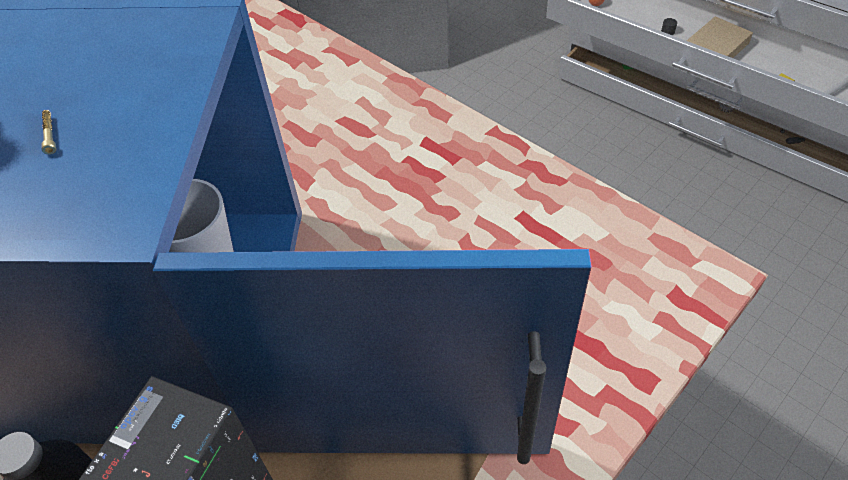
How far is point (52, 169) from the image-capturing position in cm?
51.0

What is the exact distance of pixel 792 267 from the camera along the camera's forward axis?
154.9 centimetres

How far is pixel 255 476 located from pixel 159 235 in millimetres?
199

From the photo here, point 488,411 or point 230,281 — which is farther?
point 488,411

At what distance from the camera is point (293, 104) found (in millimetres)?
980

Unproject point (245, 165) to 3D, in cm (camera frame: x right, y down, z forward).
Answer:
(-18.8, -7.9, 77.4)

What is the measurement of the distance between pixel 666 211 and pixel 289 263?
136.7 cm

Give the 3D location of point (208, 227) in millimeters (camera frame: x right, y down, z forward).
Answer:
(-202, -12, 690)

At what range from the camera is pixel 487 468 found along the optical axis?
0.661 m

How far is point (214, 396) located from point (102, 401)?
0.331 ft

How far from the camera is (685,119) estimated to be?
1773 mm

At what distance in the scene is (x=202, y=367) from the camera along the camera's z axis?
0.561 meters

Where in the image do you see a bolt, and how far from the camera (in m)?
(47, 134), 0.521 m

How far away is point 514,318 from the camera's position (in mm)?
485

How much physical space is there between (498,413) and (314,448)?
17.9 cm

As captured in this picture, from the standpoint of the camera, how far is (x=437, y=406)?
0.591 m

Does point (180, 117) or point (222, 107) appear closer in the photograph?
point (180, 117)

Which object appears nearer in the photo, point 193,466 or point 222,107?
point 193,466
